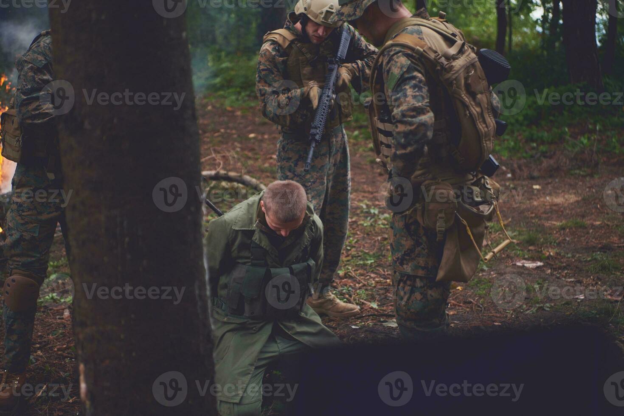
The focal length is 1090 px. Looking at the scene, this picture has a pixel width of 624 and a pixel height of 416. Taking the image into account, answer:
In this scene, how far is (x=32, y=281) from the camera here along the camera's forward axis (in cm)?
719

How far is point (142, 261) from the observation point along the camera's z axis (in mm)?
3871

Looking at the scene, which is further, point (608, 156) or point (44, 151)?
point (608, 156)

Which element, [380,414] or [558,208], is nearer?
[380,414]

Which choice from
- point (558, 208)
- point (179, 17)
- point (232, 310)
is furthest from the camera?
point (558, 208)

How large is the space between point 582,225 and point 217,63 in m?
19.4

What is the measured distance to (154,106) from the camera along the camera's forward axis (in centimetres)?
370

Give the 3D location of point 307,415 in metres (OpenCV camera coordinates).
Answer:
(-0.02, 0.92, 4.83)

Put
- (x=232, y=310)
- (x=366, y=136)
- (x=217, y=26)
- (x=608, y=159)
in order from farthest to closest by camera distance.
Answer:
1. (x=217, y=26)
2. (x=366, y=136)
3. (x=608, y=159)
4. (x=232, y=310)

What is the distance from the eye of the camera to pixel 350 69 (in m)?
8.98

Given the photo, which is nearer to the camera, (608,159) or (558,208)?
(558,208)

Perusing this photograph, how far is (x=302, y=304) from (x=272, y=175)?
10064 mm

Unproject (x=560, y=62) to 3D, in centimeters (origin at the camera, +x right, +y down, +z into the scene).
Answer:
(465, -273, 2037)

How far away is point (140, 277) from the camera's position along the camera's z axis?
153 inches

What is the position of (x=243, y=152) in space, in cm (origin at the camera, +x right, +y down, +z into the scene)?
(-124, -101, 1987)

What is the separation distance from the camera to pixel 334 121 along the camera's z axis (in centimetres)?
880

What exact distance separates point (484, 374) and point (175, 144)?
1.63 metres

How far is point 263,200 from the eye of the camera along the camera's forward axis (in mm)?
6762

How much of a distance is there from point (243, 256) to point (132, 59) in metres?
3.43

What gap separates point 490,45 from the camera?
23.8m

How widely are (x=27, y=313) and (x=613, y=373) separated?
4258 millimetres

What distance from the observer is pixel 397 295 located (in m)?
6.73

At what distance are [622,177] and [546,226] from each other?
9.55ft
